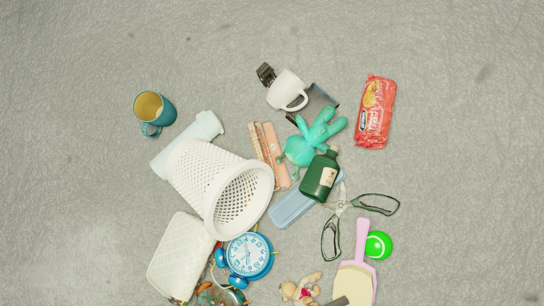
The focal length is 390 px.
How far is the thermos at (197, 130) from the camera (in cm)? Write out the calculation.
Opposite edges: (152, 170), (217, 117)
Physical size parallel to the image plane: about 21.5 cm
Size in pixels = sqrt((217 - 152)^2 + (170 - 117)^2) = 84 px
Distance from the camera = focal length * physical size / size in pixels = 390 * 21.5 / 84 = 99.8 cm
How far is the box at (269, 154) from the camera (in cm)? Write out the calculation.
Opposite edges: (256, 120), (277, 191)
Physical size parallel to the image plane: about 18.2 cm
Size in pixels = sqrt((277 - 256)^2 + (191 - 120)^2) = 74 px
Distance from the camera = focal length * physical size / size in pixels = 390 * 18.2 / 74 = 95.9 cm
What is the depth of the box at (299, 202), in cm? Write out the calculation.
Opposite edges: (275, 225), (341, 169)
Physical size parallel to the image plane: about 20.8 cm
Size in pixels = sqrt((341 - 275)^2 + (225 - 169)^2) = 87 px
Distance from the camera = focal length * physical size / size in pixels = 390 * 20.8 / 87 = 93.2 cm
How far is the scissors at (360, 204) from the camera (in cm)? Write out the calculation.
Opposite edges: (324, 260), (399, 201)
Physical size parallel to the image plane: about 22.3 cm
Size in pixels = sqrt((399 - 324)^2 + (260 - 201)^2) = 95 px
Distance from the camera = focal length * physical size / size in pixels = 390 * 22.3 / 95 = 91.5 cm
